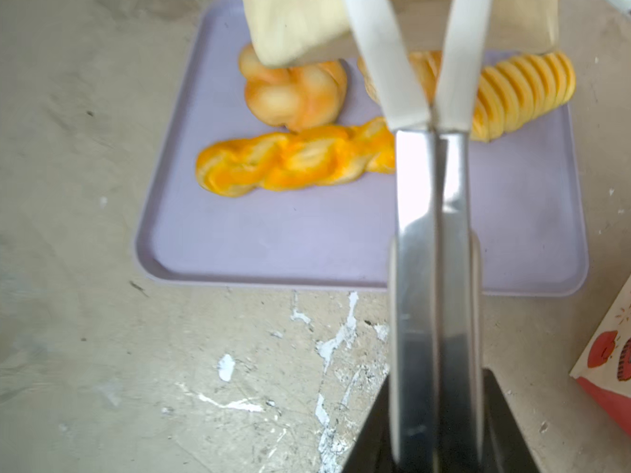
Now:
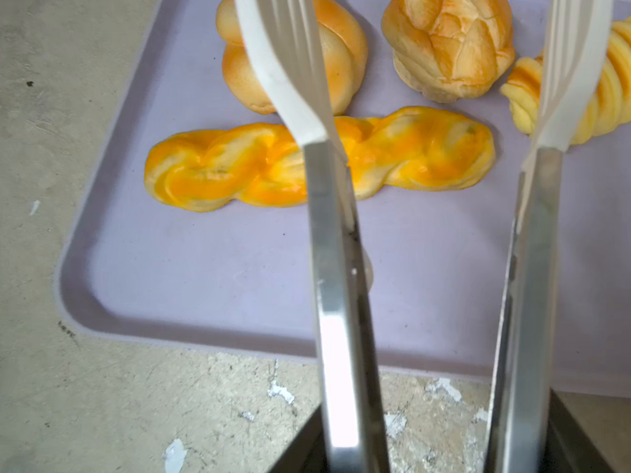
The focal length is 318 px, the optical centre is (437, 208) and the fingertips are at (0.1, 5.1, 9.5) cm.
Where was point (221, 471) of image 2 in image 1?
[261, 373]
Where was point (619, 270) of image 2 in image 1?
[528, 220]
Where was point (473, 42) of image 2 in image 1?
[419, 72]
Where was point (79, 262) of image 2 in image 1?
[145, 236]
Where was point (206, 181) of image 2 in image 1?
[242, 171]
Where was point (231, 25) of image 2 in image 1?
[252, 66]
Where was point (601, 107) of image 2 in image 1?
[506, 111]
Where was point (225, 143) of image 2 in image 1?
[253, 145]
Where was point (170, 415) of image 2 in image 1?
[220, 338]
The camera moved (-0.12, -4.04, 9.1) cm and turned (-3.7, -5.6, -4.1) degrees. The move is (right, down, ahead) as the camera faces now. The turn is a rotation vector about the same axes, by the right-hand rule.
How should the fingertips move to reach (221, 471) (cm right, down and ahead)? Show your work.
Match in image 1: (261, 373)
Lens distortion: small
With the camera's turn undone = (261, 373) rotated by (3.7, 5.6, 4.1) degrees = (294, 330)
Shift in y = 330 - 471 = -141 px
Pixels from centre = 330 - 208 = 122 px
Depth = (focal length * move down - pixels from centre * move ahead) / shift = (318 * (-4.04) - 122 * 9.1) / (-141) = (-1284.72 - 1110.2) / (-141) = -2394.92 / (-141) = 17.0 cm
Right of the camera ≈ -11.6 cm
Down from the camera ≈ 13.2 cm
Offset = (right, down, depth) - fingertips = (-11.6, 13.2, 17.0) - (0.1, 5.1, 9.5) = (-11.7, 8.1, 7.5) cm
Is that point where the fingertips would close? no
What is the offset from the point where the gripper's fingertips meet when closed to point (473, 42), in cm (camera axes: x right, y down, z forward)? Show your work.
Match in image 1: (419, 72)
Lens distortion: small, but non-square pixels can throw off triangulation
Estimated depth ≈ 19.0 cm
Right of the camera ≈ 2.1 cm
Down from the camera ≈ -9.2 cm
Offset = (right, down, depth) - fingertips = (2.1, -9.2, 19.0) - (0.1, 5.1, 9.5) = (2.0, -14.3, 9.5) cm
Is that point where the fingertips would close? no
